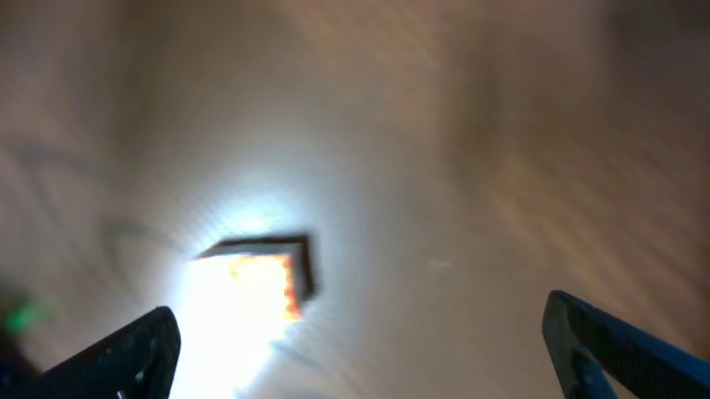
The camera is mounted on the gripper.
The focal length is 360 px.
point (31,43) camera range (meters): 0.27
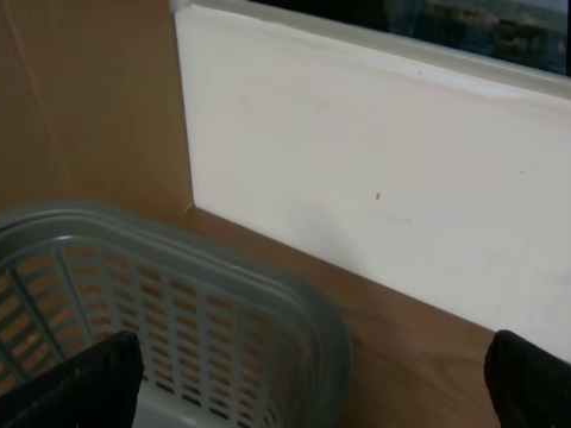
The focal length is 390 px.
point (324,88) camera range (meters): 0.51
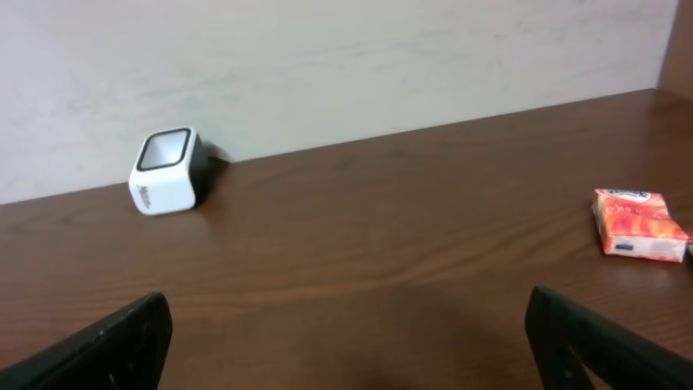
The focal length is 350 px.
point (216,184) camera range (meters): 0.57
